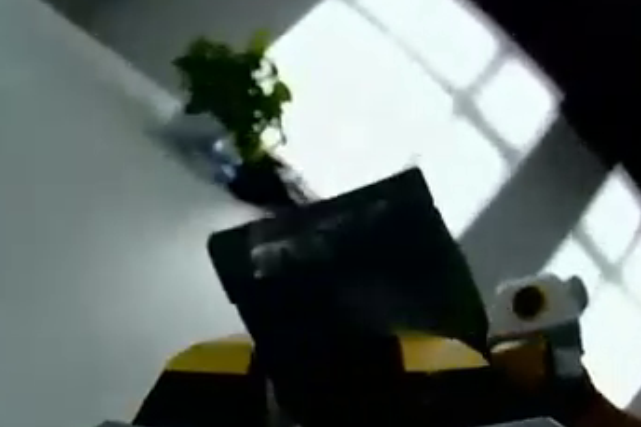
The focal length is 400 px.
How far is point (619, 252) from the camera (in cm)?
221.2
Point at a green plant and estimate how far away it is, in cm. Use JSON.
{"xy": [230, 84], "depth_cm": 100.9}
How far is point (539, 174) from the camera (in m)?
2.330
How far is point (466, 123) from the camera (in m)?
2.412
